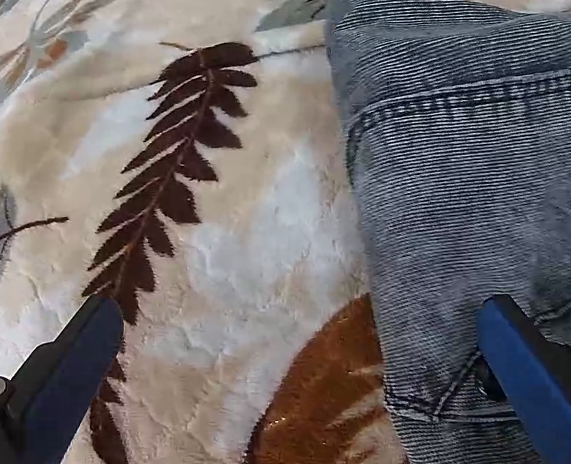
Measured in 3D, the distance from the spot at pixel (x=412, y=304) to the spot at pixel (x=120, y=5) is 29.4 centimetres.
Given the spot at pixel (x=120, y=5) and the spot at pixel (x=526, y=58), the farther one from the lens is the spot at pixel (x=120, y=5).
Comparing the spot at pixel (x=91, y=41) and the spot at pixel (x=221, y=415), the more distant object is the spot at pixel (x=91, y=41).
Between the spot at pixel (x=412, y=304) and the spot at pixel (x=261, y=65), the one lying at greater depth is the spot at pixel (x=261, y=65).
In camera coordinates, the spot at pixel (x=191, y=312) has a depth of 16.5 centimetres.
